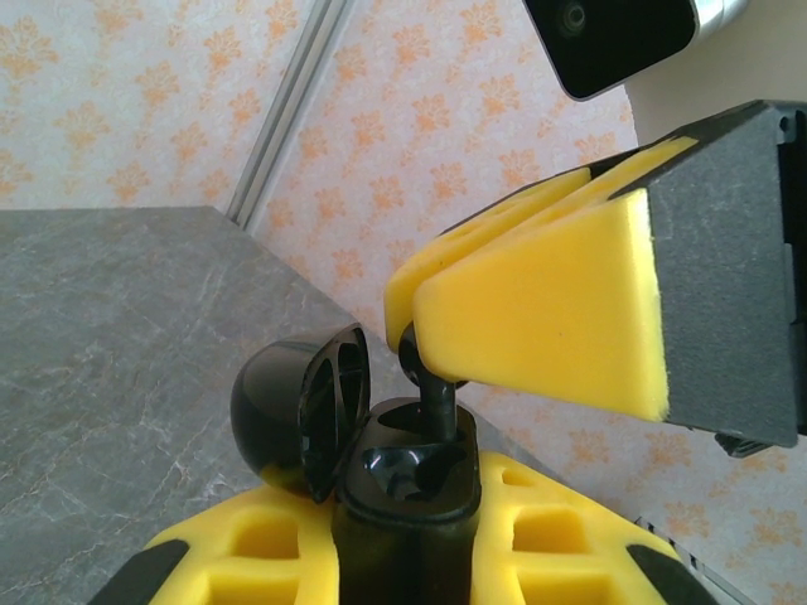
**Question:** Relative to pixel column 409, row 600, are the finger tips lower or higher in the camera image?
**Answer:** higher

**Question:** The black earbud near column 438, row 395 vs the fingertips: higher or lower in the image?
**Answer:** higher

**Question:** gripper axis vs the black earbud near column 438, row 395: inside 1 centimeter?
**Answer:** no

